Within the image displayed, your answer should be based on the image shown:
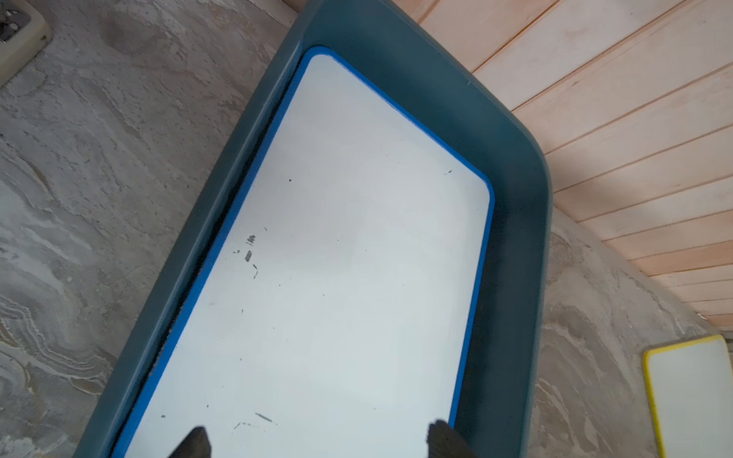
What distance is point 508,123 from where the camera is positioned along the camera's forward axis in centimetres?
28.3

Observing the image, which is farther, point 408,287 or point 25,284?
point 408,287

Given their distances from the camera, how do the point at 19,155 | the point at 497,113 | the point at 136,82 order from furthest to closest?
the point at 497,113 → the point at 136,82 → the point at 19,155

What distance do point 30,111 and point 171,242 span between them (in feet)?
0.34

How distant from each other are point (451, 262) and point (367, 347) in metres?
0.10

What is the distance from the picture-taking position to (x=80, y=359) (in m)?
0.15

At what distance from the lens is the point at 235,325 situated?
0.553 feet

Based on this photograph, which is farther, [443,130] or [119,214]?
[443,130]

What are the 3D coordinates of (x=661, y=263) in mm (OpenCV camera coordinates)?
(436, 51, 558)

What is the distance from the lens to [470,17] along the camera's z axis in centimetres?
28.4

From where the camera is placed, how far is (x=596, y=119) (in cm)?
36.1

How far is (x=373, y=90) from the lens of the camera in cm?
24.7

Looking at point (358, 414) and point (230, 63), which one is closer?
point (358, 414)

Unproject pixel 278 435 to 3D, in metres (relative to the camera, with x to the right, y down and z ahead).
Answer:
(-0.049, 0.108, 0.170)

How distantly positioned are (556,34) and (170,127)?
0.987 feet

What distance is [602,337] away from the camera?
17.58 inches

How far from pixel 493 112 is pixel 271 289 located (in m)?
0.21

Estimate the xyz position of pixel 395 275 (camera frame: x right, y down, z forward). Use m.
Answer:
(0.019, 0.031, 0.231)

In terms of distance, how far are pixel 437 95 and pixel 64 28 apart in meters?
0.26

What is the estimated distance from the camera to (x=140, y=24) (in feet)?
0.69

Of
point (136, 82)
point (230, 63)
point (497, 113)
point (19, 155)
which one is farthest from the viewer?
point (497, 113)

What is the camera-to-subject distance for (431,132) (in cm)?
28.3

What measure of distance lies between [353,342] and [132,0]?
0.866 feet
